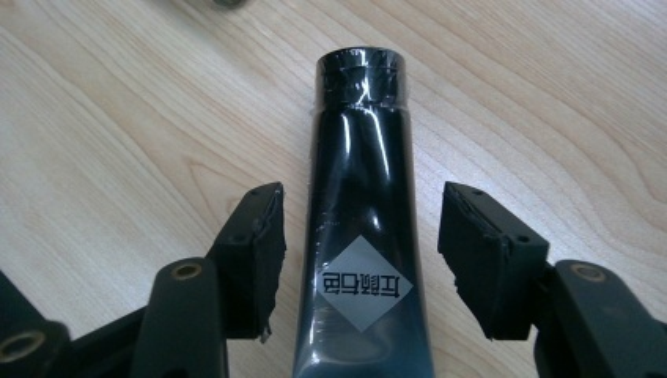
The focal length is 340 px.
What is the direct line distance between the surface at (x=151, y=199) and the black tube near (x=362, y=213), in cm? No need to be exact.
11 cm

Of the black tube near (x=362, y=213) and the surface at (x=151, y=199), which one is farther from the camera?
the surface at (x=151, y=199)

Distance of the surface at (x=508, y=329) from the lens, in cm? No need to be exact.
8 cm

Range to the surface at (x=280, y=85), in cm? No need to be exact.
17 cm

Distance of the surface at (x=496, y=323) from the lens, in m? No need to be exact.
0.08 m

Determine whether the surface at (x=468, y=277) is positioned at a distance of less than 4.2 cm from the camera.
no

